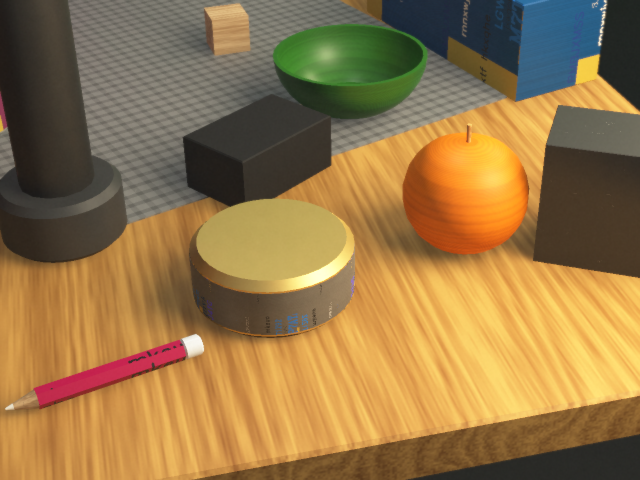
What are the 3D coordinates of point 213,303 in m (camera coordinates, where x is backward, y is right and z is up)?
(-0.530, -0.053, -0.032)

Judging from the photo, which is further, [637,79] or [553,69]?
[637,79]

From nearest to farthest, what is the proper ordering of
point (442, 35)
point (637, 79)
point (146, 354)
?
point (146, 354)
point (442, 35)
point (637, 79)

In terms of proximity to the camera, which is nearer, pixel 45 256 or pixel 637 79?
pixel 45 256

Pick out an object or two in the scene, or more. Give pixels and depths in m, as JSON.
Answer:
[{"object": "can", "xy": [272, 267], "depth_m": 0.523}, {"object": "bowl", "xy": [350, 65], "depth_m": 0.776}]

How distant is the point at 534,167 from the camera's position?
2.207 ft

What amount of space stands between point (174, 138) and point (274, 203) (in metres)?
0.164

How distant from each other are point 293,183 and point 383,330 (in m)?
0.149

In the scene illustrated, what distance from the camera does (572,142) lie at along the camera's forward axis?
54.7 centimetres

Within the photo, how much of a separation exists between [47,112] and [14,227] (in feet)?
0.227

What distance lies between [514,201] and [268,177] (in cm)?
15.2

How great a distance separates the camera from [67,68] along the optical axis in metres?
0.552

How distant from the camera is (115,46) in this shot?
847 mm

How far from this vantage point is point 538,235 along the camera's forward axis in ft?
1.888

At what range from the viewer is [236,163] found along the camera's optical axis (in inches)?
24.17

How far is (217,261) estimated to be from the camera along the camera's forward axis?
52.8 centimetres

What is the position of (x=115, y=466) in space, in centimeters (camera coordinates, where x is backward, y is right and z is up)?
(-46.0, -8.8, -9.8)

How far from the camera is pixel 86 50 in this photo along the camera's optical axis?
841mm
